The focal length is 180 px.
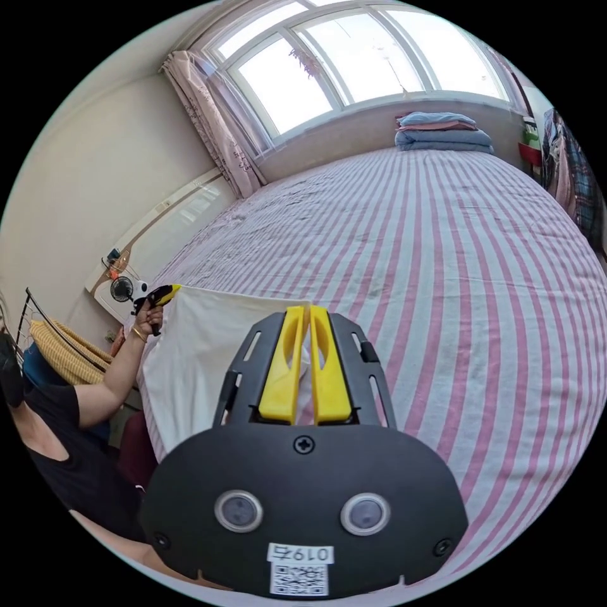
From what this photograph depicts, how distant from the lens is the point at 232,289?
55.5 centimetres

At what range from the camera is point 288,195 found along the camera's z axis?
114.1cm

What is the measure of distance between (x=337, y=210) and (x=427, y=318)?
0.532 m

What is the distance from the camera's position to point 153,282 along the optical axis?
152.6cm

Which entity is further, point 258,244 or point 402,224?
point 258,244

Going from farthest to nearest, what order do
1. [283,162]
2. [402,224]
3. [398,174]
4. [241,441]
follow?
[283,162] > [398,174] > [402,224] > [241,441]

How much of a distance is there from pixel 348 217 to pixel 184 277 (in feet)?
3.607

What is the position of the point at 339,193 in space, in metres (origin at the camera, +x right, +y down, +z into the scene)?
(0.153, -0.534, 0.718)

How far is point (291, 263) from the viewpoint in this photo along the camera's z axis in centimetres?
49.5

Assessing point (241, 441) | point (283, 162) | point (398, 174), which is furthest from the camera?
point (283, 162)

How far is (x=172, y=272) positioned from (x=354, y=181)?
1.650 metres

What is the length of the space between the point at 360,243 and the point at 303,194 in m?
0.764

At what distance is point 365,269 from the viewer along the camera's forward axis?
346mm

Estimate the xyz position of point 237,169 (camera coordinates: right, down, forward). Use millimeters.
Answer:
(-938, -1876, 1870)

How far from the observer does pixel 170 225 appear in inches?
65.00

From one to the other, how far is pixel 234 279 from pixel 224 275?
118mm

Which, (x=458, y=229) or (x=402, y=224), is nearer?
(x=458, y=229)

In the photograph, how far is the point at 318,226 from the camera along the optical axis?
0.574 m

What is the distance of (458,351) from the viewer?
17.3 centimetres

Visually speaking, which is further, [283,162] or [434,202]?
[283,162]

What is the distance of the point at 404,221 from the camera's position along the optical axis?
38.9 cm

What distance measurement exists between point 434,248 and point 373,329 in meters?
0.223

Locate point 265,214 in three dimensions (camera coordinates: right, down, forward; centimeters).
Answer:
(-27.1, -61.4, 105.6)
